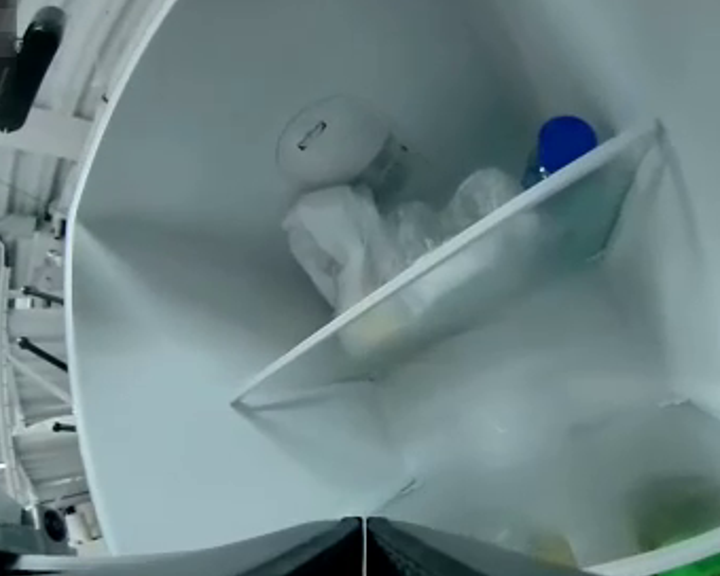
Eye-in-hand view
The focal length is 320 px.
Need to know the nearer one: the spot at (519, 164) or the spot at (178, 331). the spot at (178, 331)
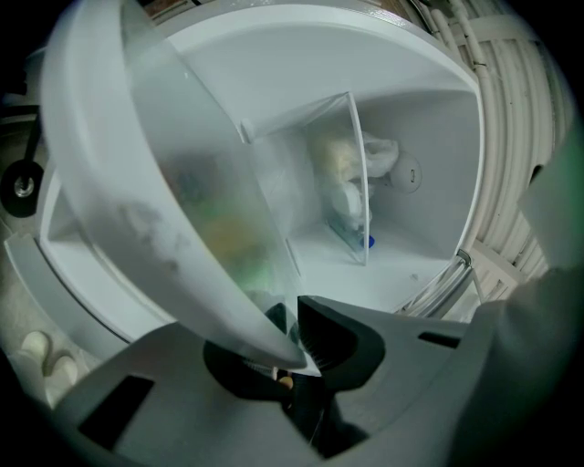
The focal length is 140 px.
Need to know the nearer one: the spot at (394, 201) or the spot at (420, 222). the spot at (420, 222)
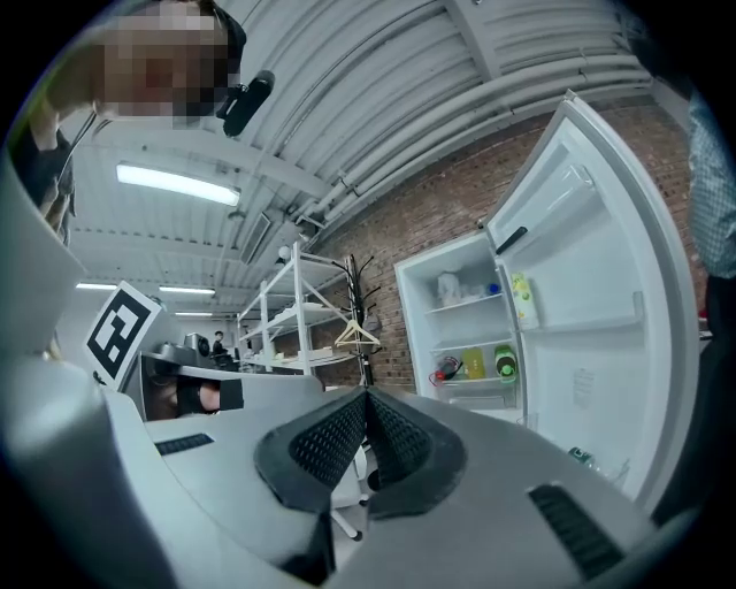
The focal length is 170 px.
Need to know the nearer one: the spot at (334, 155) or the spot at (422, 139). the spot at (422, 139)
